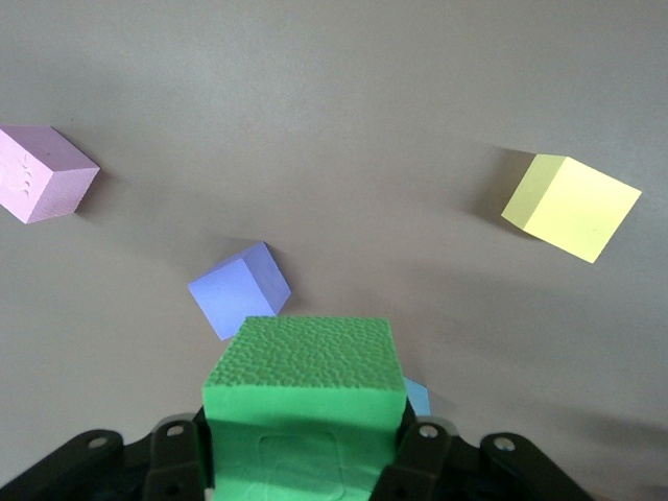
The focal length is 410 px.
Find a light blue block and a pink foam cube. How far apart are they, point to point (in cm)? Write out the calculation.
Light blue block: pixel (244, 286), depth ≈ 34.9 cm
Pink foam cube: pixel (47, 176), depth ≈ 34.5 cm
Difference in the image plane ≈ 19.4 cm
Depth difference = 34.9 - 34.5 = 0.4 cm
Straight-line distance = √(difference in the image plane² + depth difference²) = √(19.4² + 0.4²) = 19.4 cm
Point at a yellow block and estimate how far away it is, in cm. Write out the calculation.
Pixel: (571, 206)
Edges: (522, 181), (616, 228)
Size in the image = √((616 - 522)² + (228 - 181)²) = 105 px
True size ≈ 7.9 cm
Distance = focal length × true size / size in the image = 410 × 7.9 / 105 = 30.8 cm
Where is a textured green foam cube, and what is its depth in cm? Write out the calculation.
Pixel: (305, 391)
Edges: (205, 408), (403, 408)
Size in the image = 403 - 205 = 198 px
True size ≈ 5.8 cm
Distance = focal length × true size / size in the image = 410 × 5.8 / 198 = 12.0 cm
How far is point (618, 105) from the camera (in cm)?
33.0
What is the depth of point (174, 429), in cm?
11.4
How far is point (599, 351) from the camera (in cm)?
38.7
